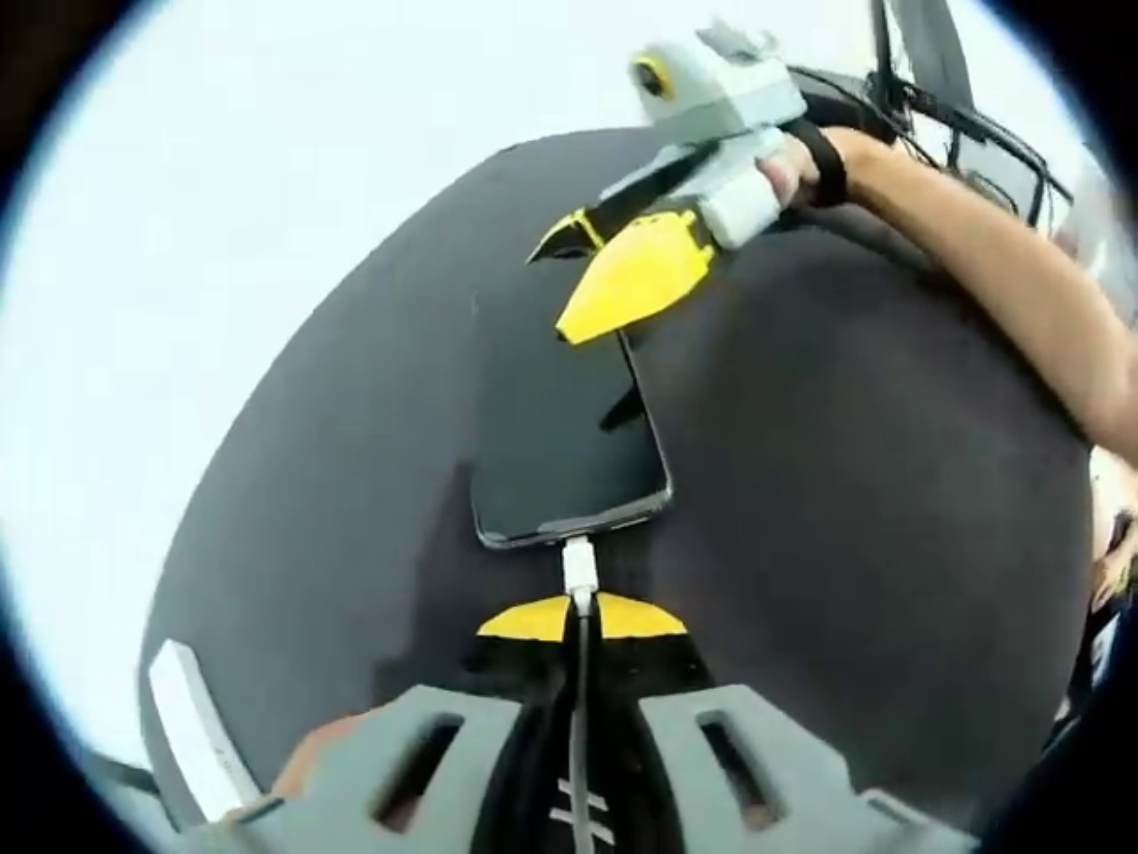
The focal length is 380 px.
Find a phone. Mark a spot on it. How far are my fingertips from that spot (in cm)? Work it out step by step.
Where the fingertips would meet: at (568, 575), depth ≈ 12.4 cm
Phone: at (566, 454), depth ≈ 14.1 cm
Ahead = object depth − fingertip depth = 14.1 − 12.4 = 1.7 cm
Right of the fingertips ≈ -0.1 cm
Down from the fingertips ≈ -4.1 cm
Total distance = √(ahead² + right² + down²) = √(1.7² + (-0.1)² + (-4.1)²) = 4.4 cm
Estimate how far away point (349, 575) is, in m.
0.15
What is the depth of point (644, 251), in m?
0.12
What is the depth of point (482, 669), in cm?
6.8
